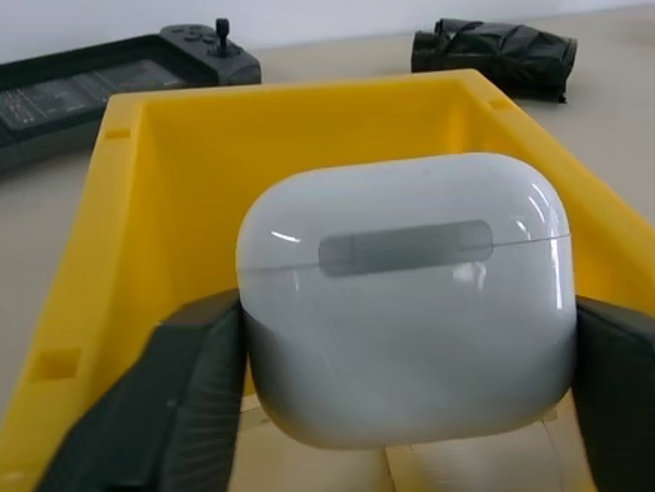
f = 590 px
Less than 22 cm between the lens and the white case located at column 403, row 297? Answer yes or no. yes
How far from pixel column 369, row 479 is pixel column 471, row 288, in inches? approximately 3.3 in
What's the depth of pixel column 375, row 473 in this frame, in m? approximately 0.150 m
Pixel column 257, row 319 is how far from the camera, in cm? approximately 9.0 cm
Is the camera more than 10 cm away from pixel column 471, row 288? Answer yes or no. no
